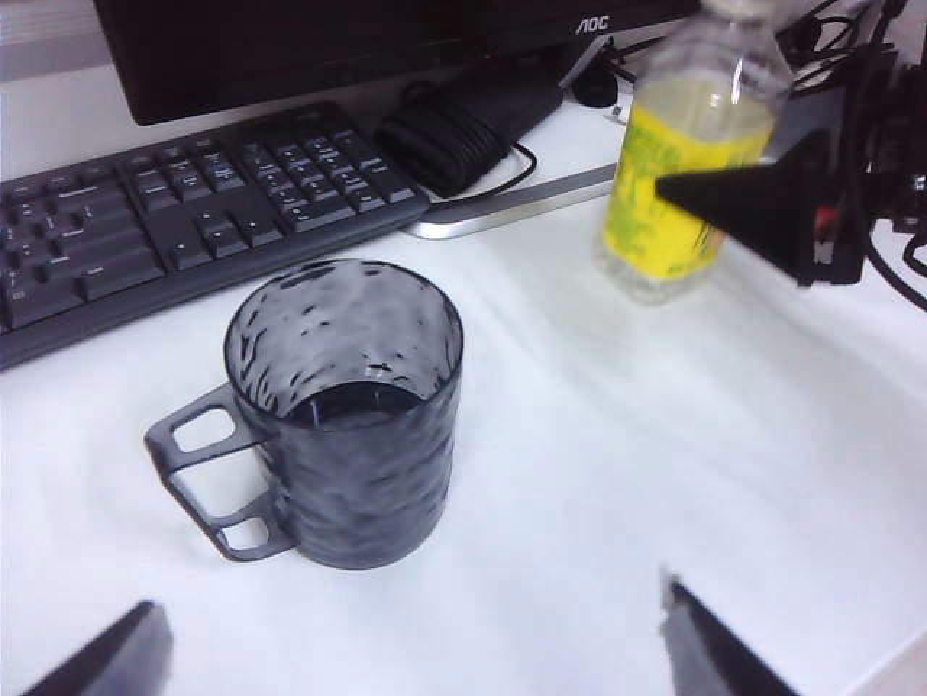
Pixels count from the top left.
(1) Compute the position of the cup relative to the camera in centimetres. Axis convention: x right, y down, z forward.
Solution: (-5.4, 0.1, 26.5)
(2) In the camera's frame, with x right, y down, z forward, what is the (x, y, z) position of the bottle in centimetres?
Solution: (10.3, -11.4, 28.7)
